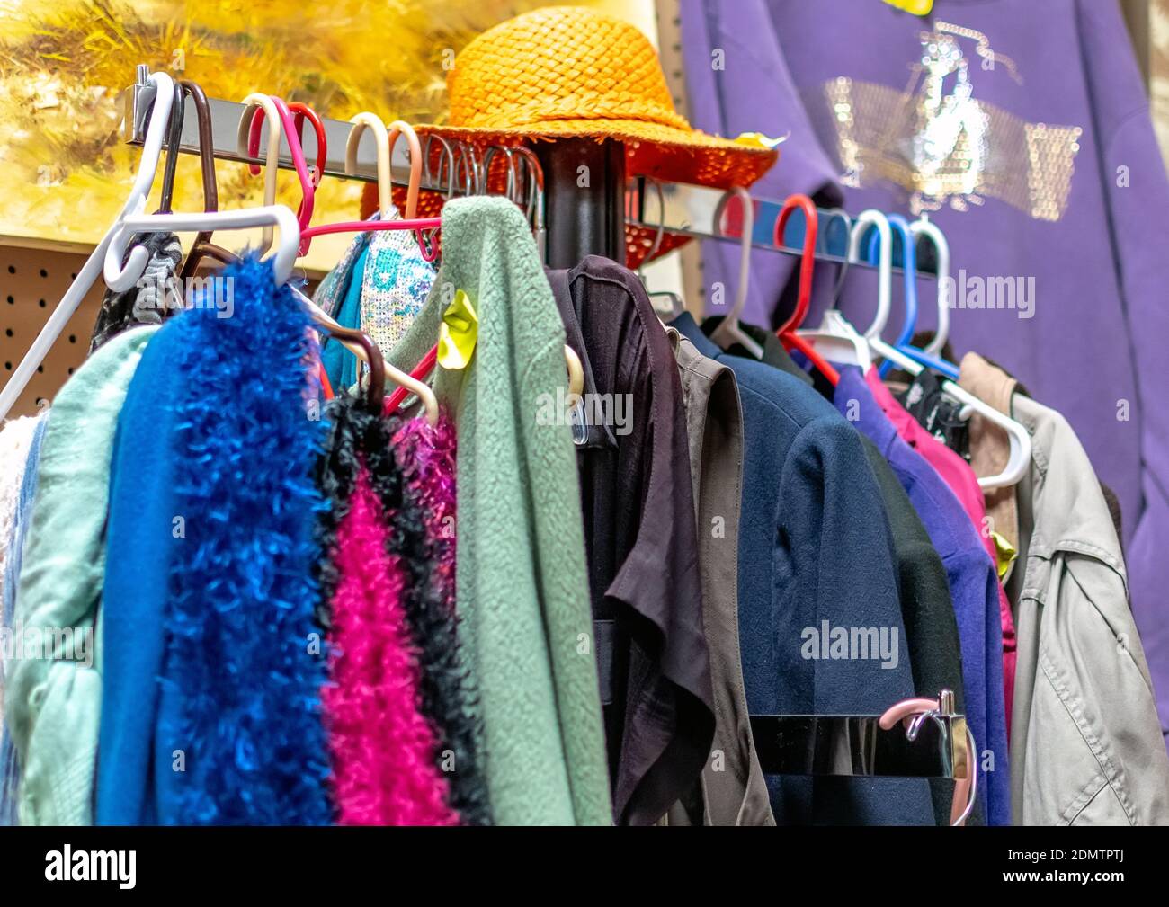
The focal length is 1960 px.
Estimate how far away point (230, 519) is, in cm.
142.6
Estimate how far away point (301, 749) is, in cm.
142.0
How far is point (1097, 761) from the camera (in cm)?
195.2
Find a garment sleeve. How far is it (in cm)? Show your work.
Pixel: (833, 604)
Opposite edges: (822, 419), (857, 822)
Span in the image = √((857 - 822)² + (822 - 419)²) = 405 px
Real span ≈ 37.1 cm
Distance from the camera = focal length · real span / span in the image = 1960 · 37.1 / 405 = 179.5 cm
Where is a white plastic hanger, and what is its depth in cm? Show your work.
Pixel: (915, 367)
Opposite edges: (857, 217), (1016, 482)
Span in the image = √((1016 - 857)² + (482 - 217)²) = 309 px
Real span ≈ 33.1 cm
Distance from the camera = focal length · real span / span in the image = 1960 · 33.1 / 309 = 210.0 cm
